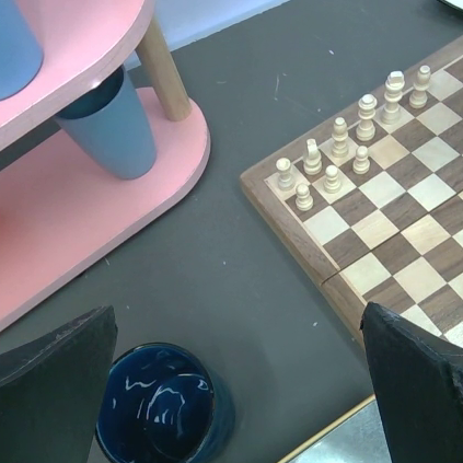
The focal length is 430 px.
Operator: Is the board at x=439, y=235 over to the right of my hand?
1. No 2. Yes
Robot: 2
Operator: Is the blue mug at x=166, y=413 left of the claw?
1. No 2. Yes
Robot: 2
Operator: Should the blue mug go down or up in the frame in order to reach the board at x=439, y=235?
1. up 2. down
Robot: 1
